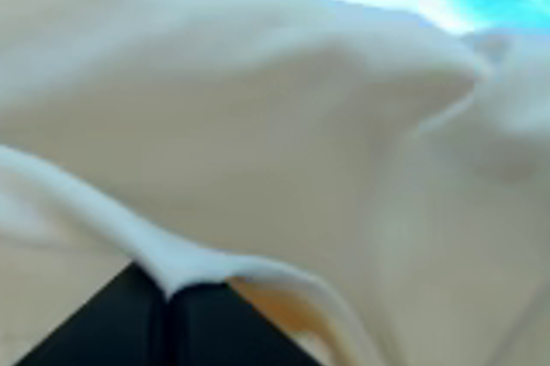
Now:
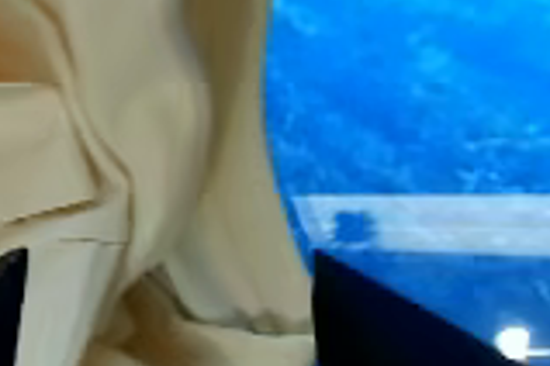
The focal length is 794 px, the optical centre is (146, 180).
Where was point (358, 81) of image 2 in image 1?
out of view
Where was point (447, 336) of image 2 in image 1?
on the gripper
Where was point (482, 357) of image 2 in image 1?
on the gripper
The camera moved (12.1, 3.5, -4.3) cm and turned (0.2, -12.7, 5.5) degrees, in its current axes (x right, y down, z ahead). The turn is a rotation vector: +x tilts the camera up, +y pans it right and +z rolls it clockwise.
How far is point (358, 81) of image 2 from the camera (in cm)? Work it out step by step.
In image 1: out of view, so can't triangulate
Depth ≈ 23.8 cm
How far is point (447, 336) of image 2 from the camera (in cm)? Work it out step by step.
In image 1: it moves with the camera, so can't triangulate
Depth ≈ 12.3 cm
